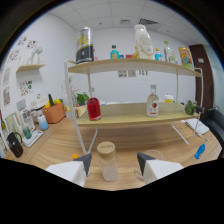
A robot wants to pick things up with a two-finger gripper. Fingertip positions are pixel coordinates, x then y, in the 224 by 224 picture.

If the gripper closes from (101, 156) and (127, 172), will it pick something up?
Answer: No

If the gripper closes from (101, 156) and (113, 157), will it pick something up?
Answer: No

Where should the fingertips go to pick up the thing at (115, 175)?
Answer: [[94, 158], [120, 154]]

